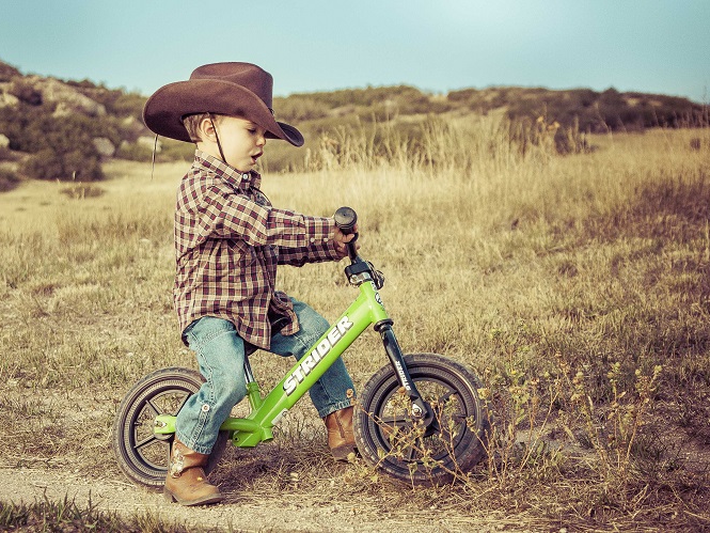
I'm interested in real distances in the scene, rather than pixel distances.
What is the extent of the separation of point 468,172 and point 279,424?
7852 millimetres

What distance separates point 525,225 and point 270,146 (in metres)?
14.9

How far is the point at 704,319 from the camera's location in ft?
20.6

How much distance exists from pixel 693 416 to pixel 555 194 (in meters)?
6.33

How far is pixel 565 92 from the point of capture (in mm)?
33367

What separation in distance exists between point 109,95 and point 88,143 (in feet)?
51.7

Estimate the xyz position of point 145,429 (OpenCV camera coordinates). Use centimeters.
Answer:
(-114, 89, 454)

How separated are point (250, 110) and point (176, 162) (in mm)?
21135

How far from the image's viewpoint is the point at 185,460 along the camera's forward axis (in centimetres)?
369

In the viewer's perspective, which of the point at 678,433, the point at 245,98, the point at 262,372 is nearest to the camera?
the point at 245,98

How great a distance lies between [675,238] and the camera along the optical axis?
8.79m

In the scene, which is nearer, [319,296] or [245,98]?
[245,98]

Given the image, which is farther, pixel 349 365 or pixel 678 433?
pixel 349 365

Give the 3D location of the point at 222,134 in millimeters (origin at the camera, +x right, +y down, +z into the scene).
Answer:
(-586, -587, 3669)

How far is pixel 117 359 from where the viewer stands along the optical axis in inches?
248

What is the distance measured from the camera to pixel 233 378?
357 centimetres

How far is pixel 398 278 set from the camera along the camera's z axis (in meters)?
8.23

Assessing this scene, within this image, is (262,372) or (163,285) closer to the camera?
(262,372)

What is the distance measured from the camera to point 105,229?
1109 cm

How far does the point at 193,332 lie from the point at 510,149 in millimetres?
10932

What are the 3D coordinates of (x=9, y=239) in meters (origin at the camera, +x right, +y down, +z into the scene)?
(-4.50, -0.35, 10.85)

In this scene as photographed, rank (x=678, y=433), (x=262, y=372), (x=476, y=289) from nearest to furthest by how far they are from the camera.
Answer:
(x=678, y=433) < (x=262, y=372) < (x=476, y=289)

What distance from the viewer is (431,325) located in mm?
6441
